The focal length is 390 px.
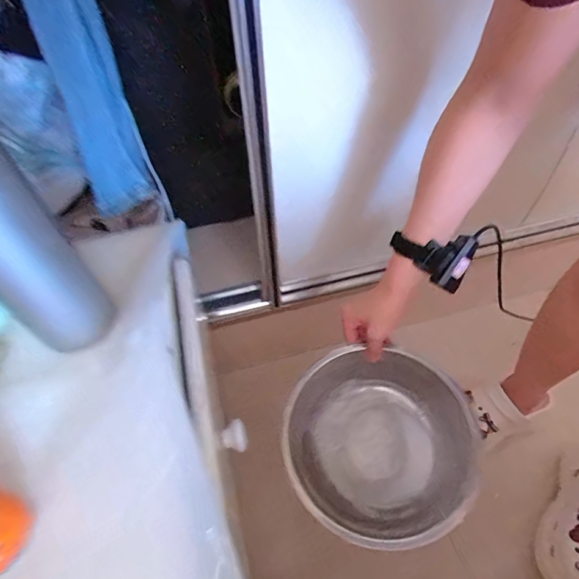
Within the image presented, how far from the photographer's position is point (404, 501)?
0.464 meters

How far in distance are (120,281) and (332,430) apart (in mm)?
335

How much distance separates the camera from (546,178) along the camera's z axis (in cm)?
65.9

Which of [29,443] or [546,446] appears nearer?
[29,443]

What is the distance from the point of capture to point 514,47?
288 mm

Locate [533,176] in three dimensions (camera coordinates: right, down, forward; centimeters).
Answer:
(41.3, -19.2, 65.2)

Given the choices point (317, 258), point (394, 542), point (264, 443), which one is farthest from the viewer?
point (264, 443)

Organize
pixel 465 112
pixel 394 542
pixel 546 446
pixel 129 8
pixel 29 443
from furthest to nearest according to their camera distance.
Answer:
pixel 546 446 → pixel 129 8 → pixel 394 542 → pixel 465 112 → pixel 29 443

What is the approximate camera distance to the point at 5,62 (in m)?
0.540

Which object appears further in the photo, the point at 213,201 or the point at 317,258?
the point at 213,201

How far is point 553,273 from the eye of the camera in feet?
2.724

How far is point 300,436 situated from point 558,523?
0.452 m

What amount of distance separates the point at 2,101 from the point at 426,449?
0.765 metres

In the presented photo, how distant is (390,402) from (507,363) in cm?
45.6

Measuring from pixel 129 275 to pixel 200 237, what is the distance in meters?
0.550

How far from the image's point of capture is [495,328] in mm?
886

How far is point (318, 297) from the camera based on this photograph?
0.728 metres

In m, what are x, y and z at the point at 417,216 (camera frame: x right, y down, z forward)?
(0.140, -0.080, 0.420)

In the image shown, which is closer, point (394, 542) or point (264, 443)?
point (394, 542)

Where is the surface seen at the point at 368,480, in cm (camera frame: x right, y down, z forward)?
(9.9, 24.1, 48.4)

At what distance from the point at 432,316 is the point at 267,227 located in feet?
1.843

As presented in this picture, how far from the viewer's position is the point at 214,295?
2.396 feet

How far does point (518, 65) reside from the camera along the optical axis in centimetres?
29.7
